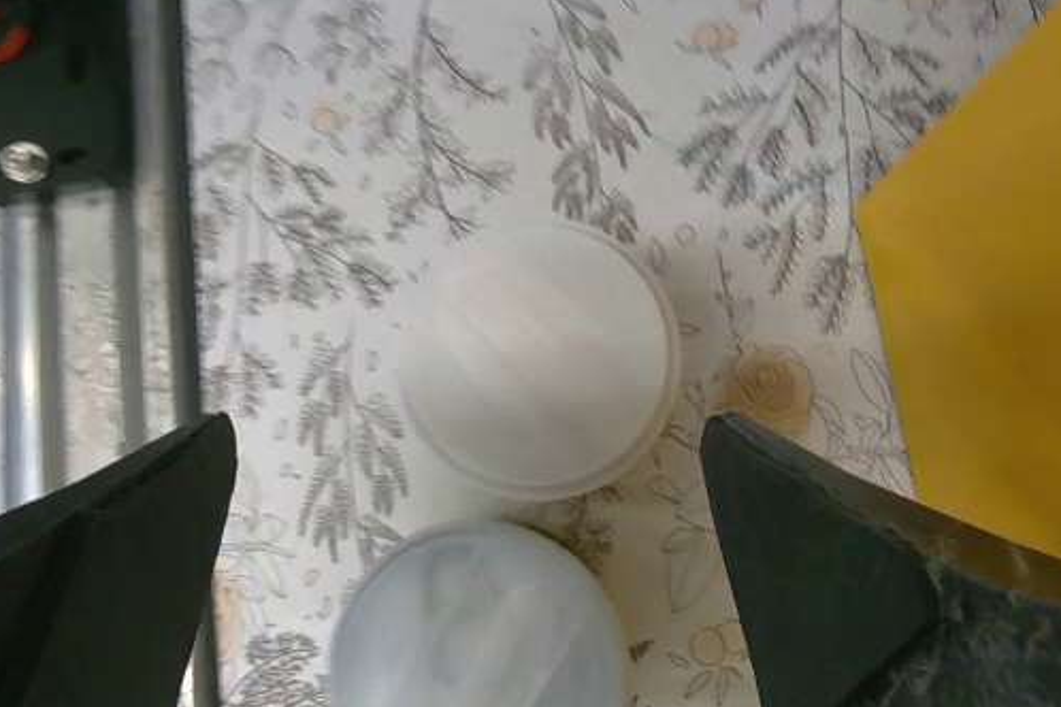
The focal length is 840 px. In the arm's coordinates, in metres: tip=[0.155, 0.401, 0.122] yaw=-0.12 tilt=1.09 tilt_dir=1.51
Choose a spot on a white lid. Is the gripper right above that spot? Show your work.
White lid: at (540, 360)
Going straight down, the gripper lands at: (494, 447)
Gap right in the image ≈ 0.011 m
Gap up in the image ≈ 0.019 m
Image right, in the arm's axes = (cos(yaw), sin(yaw)) = (cos(-0.12), sin(-0.12)) = (0.993, -0.120)
Image up, in the arm's axes = (-sin(yaw), cos(yaw)) = (0.120, 0.993)
Move = gap right × image right + gap up × image up = 0.011 × (0.993, -0.120) + 0.019 × (0.120, 0.993) = (0.013, 0.018) m
Goal = tip + move = (0.155, 0.401) + (0.013, 0.018) = (0.168, 0.419) m
Distance to move = √(0.013² + 0.018²) = 0.022 m
Lined up (within 0.02 m)? 0.022 ≥ 0.02, so no
